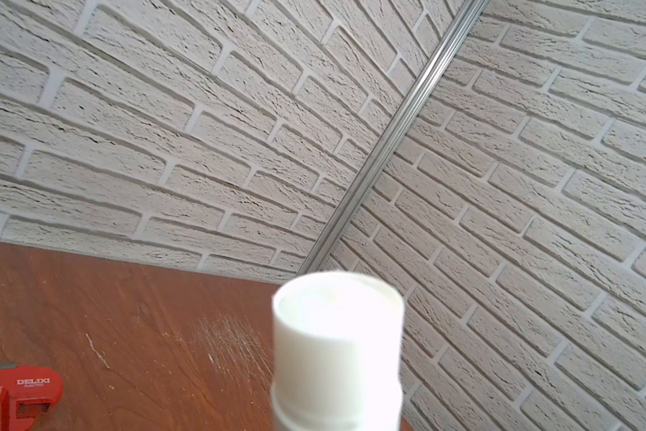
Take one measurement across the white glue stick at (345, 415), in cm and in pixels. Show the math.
Physical span ≈ 2.3 cm
Edge pixels: (275, 415), (399, 416)
Span in pixels = sqrt((399 - 275)^2 + (416 - 415)^2) = 124 px
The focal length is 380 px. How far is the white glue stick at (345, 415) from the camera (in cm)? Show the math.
Distance = focal length * physical span / span in pixels = 380 * 2.3 / 124 = 7.0 cm
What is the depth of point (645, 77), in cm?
61.9
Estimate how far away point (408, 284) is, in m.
0.809
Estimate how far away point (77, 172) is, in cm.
52.9
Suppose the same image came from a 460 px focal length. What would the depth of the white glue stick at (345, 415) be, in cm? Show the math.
Distance = focal length * physical span / span in pixels = 460 * 2.3 / 124 = 8.5 cm
